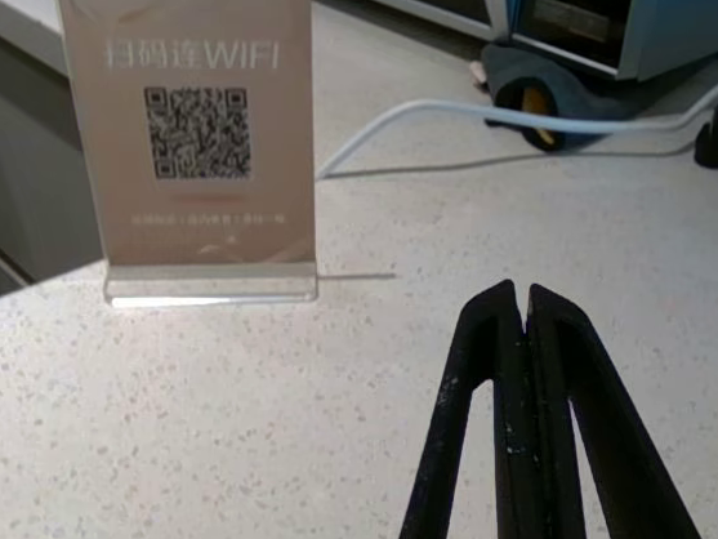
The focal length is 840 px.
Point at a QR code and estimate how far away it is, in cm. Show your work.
Pixel: (194, 116)
Edges: (150, 132), (249, 132)
Size in pixels = 249 - 150 = 99 px
Real size: about 4.3 cm
Depth = focal length * real size / size in pixels = 840 * 4.3 / 99 = 36.5 cm
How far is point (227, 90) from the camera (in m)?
0.362
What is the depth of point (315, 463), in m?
0.329
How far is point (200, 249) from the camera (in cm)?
40.5
